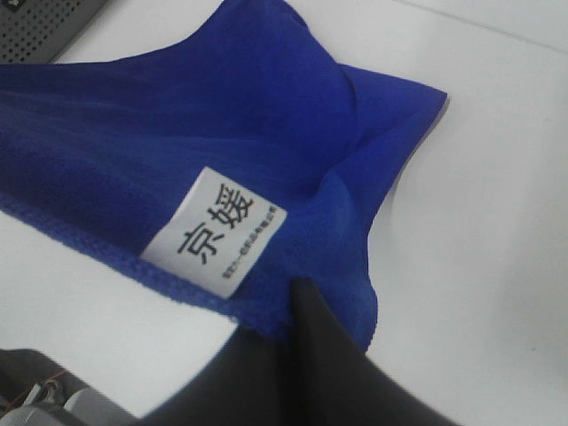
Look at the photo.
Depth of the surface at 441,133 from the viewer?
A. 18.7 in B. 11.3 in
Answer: A
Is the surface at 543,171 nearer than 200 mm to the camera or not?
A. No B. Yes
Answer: A
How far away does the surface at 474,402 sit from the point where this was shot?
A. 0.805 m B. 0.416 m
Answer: B
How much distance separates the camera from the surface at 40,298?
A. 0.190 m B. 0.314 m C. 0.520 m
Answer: C
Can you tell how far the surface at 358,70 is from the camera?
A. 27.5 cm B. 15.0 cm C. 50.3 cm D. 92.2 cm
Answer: C
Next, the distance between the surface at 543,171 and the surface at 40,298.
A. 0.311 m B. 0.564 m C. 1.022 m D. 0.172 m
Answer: B
